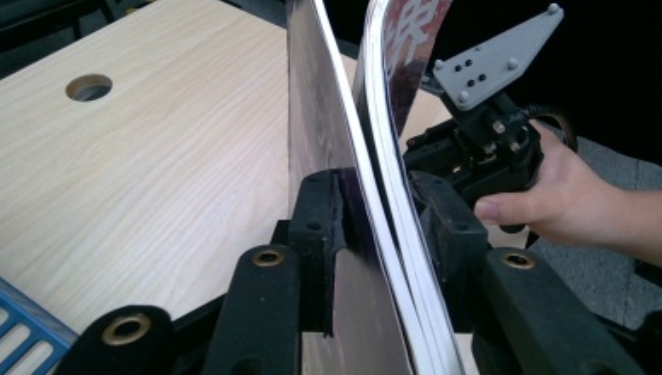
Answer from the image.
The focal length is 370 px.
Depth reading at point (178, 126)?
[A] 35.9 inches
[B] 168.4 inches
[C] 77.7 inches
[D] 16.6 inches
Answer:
[D] 16.6 inches
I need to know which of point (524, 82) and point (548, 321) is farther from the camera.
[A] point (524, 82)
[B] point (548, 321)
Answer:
[A] point (524, 82)
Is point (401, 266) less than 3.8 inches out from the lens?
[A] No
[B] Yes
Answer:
[B] Yes
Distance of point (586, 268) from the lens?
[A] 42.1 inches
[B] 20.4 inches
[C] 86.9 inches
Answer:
[A] 42.1 inches
